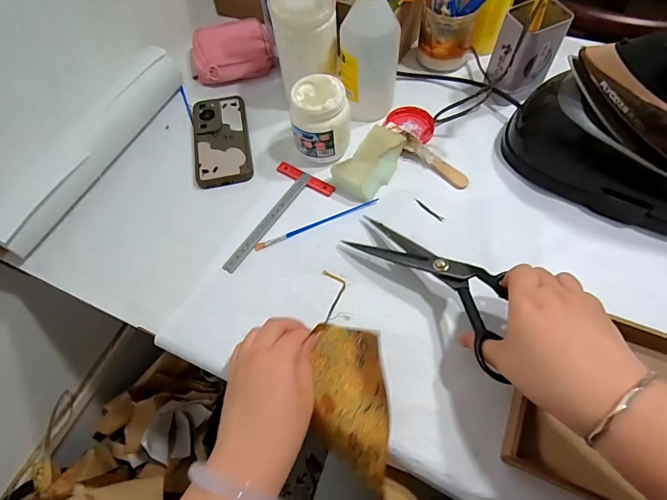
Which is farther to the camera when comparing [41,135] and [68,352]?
[68,352]

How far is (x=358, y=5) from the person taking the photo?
46.0 centimetres

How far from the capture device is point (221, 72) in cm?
60.4

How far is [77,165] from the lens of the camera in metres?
0.50

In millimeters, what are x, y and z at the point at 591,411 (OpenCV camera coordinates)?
(171, 107, 256)

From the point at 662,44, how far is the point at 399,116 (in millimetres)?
294

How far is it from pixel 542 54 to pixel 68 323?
100.5cm

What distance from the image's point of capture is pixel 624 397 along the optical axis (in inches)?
9.87

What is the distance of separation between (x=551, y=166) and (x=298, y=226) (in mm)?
333

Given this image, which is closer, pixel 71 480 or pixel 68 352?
pixel 71 480

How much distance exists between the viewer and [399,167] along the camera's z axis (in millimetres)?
529

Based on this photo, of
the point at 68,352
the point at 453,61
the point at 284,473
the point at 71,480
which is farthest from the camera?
the point at 68,352

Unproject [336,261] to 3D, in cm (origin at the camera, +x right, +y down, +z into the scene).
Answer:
(0.4, 1.3, 46.1)

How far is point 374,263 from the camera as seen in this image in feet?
1.49

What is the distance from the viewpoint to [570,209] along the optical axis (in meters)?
0.48

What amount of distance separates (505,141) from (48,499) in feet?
3.00

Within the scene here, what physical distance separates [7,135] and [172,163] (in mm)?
180

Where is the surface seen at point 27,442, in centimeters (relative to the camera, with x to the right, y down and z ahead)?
(-51.8, 32.6, 65.3)

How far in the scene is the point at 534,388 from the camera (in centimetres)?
28.6

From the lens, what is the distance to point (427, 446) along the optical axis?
1.196 feet

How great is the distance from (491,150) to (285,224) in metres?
0.30

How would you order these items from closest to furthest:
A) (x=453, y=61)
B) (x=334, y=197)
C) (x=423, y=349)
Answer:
(x=423, y=349)
(x=334, y=197)
(x=453, y=61)

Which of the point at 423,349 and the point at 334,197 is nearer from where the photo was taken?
the point at 423,349
